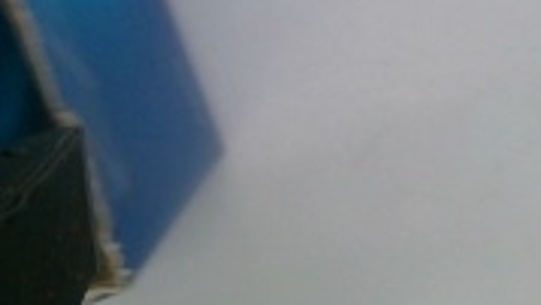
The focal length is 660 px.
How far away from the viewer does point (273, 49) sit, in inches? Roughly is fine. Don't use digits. thirteen inches
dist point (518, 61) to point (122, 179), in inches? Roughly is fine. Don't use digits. eight inches
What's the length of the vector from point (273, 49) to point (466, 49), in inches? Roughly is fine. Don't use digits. four inches
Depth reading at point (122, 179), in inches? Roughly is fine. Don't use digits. seven inches
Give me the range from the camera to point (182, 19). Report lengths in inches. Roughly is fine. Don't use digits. twelve inches
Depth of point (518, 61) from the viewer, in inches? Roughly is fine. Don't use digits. twelve inches
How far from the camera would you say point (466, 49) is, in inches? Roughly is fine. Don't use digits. twelve inches
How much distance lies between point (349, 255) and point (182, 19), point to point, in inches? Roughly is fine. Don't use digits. six inches
